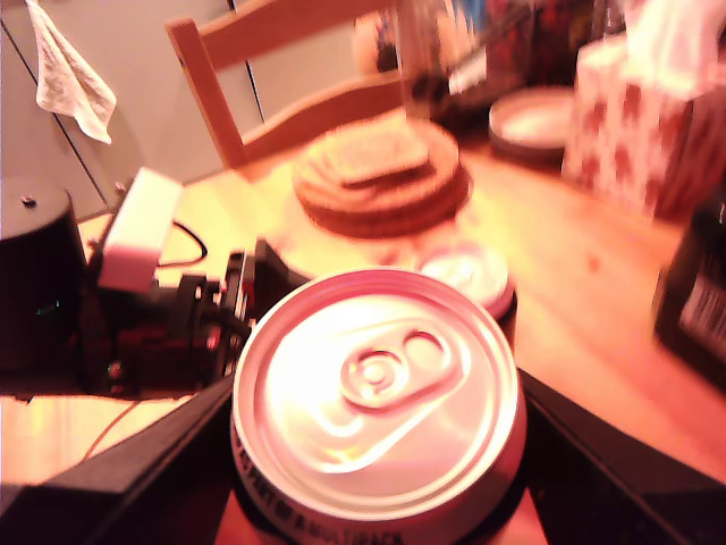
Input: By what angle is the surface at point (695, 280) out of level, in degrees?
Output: 86°
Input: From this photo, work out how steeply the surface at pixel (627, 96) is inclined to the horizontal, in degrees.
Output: 90°
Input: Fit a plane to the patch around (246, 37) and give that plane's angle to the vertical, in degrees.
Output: 9°
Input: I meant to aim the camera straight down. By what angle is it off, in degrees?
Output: 49°
